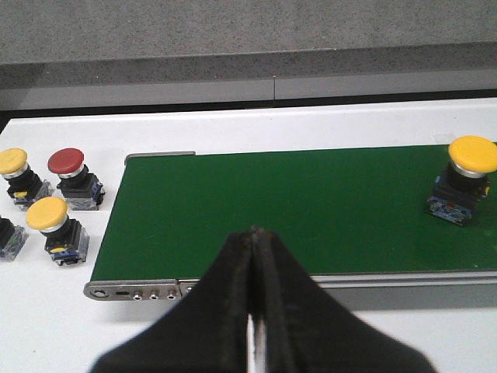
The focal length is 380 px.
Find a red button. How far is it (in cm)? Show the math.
Location: (66, 161)
Opposite edges: (49, 160), (82, 160)
Span in pixels = 82 − 49 = 33 px
Actual span ≈ 3.5 cm
Distance = focal length × actual span ÷ span in pixels = 380 × 3.5 ÷ 33 = 40.3 cm
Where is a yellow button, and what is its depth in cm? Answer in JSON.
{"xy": [474, 151], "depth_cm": 32.4}
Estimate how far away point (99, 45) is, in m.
0.544
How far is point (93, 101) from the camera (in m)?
0.582
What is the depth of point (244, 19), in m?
0.577
